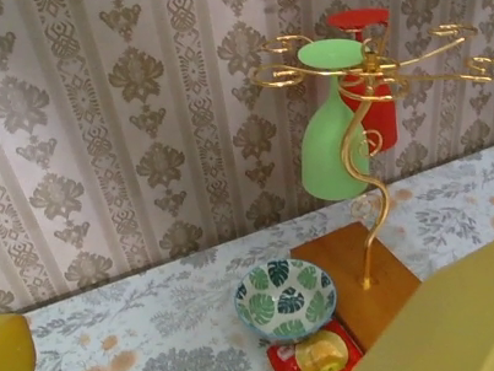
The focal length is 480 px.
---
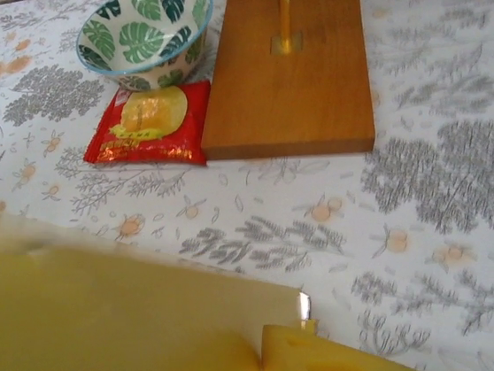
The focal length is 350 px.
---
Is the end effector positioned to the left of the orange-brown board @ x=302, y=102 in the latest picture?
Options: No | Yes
Yes
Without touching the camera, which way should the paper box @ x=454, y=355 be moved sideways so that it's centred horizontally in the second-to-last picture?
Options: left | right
left
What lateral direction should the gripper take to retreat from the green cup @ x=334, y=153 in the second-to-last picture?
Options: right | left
left
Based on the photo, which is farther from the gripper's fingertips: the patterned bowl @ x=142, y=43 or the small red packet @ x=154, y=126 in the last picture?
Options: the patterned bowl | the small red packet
the patterned bowl
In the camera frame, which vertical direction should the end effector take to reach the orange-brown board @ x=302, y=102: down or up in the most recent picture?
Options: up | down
up
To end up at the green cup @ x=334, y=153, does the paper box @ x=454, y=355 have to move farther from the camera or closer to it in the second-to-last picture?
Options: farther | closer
farther
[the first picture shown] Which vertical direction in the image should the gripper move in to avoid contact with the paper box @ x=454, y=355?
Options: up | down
up
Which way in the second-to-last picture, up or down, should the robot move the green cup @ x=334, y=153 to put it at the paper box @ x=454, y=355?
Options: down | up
down
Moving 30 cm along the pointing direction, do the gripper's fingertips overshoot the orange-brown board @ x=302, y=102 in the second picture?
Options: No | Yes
Yes
